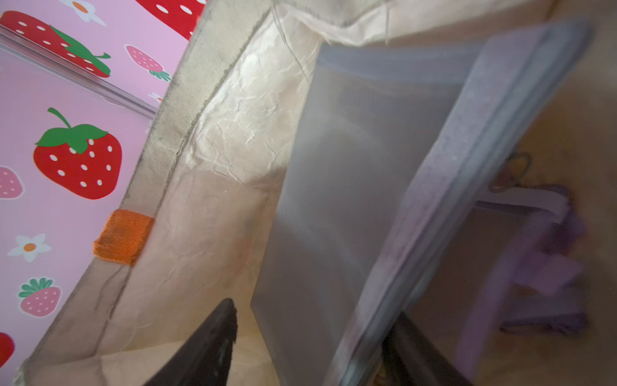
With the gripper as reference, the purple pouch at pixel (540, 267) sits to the right.
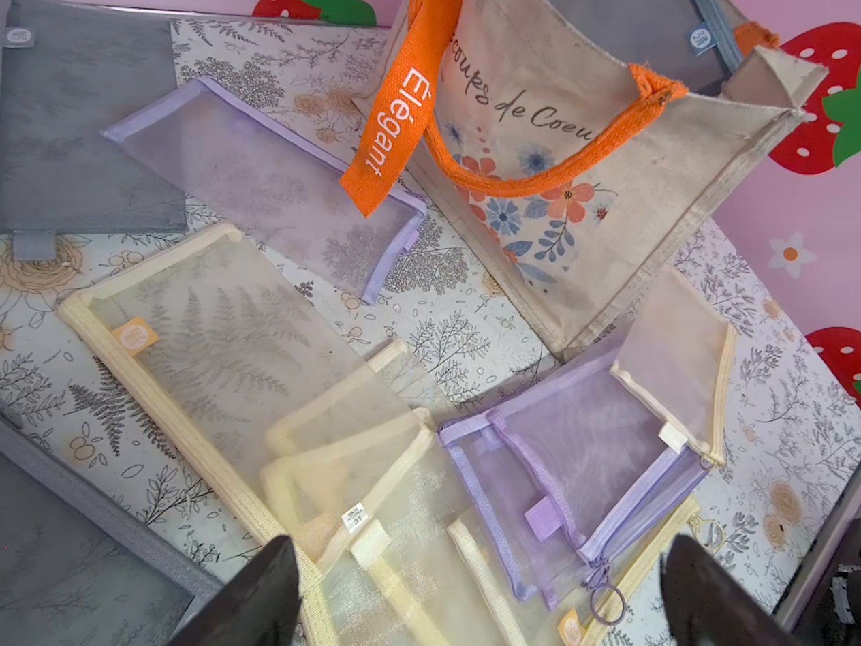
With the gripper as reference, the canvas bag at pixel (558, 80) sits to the right.
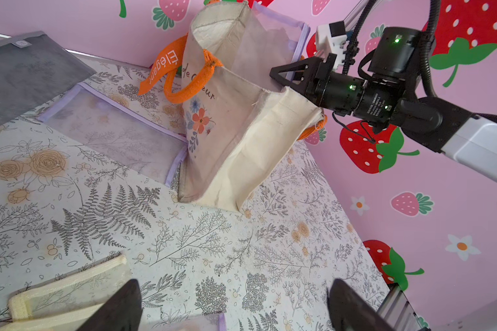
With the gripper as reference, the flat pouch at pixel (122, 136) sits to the left.
